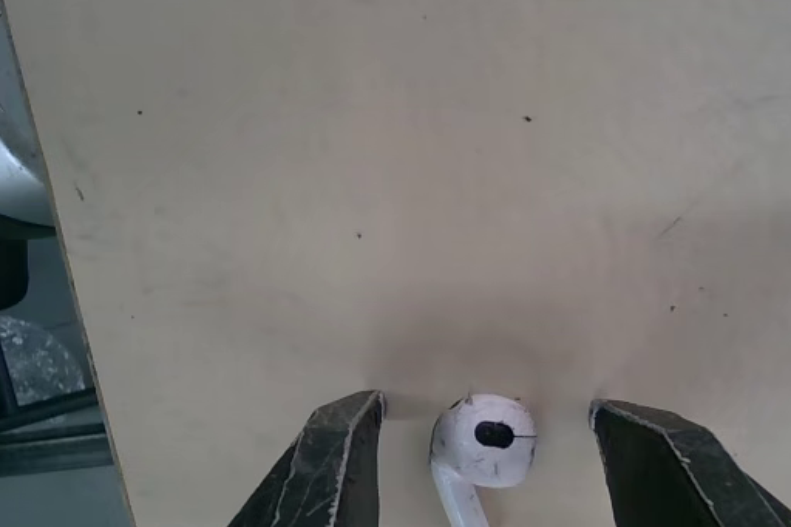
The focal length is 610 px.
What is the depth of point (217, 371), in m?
0.098
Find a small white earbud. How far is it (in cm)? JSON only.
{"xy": [479, 453], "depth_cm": 9.6}
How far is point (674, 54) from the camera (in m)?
0.084
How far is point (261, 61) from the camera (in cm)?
8.6
